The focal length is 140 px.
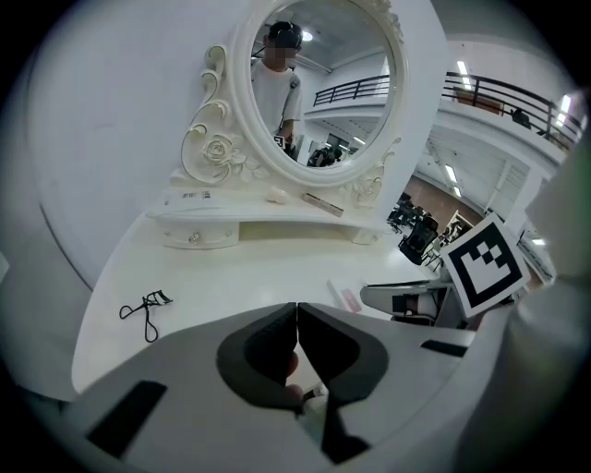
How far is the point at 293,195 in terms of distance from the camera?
40.7 centimetres

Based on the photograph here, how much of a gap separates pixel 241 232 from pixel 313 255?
0.20 metres

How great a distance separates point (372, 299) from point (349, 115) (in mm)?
4711

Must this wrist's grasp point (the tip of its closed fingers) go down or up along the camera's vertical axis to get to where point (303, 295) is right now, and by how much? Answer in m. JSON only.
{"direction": "down", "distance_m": 0.062}

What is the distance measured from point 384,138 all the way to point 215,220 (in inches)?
22.31

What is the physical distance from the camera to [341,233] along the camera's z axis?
0.53 meters

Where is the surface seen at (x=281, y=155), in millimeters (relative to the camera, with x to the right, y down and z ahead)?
(-36, -196, 311)

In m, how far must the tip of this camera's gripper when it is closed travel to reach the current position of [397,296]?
0.11

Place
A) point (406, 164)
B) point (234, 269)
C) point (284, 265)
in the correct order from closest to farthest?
1. point (234, 269)
2. point (284, 265)
3. point (406, 164)

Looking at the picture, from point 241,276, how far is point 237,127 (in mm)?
315

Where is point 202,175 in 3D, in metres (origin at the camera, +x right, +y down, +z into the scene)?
(-0.218, -0.143, 0.275)

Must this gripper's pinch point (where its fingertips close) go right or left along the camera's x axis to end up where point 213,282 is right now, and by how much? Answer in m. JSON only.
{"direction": "left", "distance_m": 0.155}

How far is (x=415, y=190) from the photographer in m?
4.05

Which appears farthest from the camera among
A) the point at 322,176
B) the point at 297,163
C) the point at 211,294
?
the point at 322,176

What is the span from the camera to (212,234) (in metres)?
0.26

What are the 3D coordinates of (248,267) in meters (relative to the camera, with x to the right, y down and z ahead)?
(-0.097, 0.064, 0.275)

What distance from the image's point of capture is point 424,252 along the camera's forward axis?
92.03 inches

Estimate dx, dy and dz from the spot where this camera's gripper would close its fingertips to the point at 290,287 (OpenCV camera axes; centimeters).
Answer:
(-1.9, 4.9, 15.6)

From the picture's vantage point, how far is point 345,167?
1.337ft

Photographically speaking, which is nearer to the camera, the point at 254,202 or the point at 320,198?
the point at 254,202

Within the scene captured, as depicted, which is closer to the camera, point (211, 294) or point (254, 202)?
point (211, 294)

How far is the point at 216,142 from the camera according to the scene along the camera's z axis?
0.24m

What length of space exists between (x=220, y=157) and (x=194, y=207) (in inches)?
5.01

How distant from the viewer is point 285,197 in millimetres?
339

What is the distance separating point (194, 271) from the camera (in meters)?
0.22

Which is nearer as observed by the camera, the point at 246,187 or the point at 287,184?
the point at 246,187

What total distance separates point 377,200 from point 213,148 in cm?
62.7
